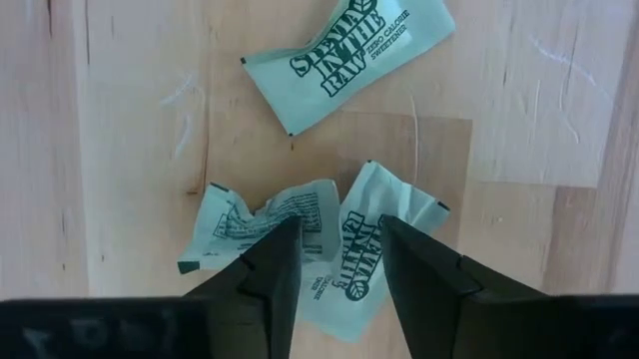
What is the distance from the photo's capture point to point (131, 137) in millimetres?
111

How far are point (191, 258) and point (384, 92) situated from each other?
8.0 cm

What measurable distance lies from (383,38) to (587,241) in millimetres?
97

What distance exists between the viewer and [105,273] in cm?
11.9

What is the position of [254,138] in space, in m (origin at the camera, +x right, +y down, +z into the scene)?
(-0.021, -0.013, 0.109)

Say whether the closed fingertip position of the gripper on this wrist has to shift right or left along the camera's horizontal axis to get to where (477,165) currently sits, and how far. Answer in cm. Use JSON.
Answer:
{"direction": "right", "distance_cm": 4.2}

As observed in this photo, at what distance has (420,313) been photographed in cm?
7.6

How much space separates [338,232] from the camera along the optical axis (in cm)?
10.0

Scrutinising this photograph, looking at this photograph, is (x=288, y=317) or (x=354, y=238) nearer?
(x=288, y=317)

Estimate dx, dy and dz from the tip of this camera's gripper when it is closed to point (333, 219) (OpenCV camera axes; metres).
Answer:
(-0.006, -0.006, -0.009)

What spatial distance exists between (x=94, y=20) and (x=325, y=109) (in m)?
0.081

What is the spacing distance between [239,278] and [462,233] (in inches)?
3.14

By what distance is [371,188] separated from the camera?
0.346ft

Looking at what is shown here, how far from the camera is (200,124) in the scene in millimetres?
109

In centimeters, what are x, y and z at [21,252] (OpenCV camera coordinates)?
(-11.0, 2.8, 12.0)

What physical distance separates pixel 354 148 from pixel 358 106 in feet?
0.045

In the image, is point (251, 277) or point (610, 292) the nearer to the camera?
point (251, 277)

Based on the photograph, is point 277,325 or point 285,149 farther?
point 285,149

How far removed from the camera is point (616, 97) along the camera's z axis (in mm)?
101

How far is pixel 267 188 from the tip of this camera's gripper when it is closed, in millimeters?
32

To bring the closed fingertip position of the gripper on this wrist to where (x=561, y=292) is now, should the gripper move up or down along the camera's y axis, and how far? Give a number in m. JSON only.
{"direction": "down", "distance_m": 0.022}

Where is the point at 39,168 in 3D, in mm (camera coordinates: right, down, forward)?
(-99, -3, 114)

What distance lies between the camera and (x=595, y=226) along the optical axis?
0.354ft

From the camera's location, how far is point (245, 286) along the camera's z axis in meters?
0.061

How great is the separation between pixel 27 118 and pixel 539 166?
175mm
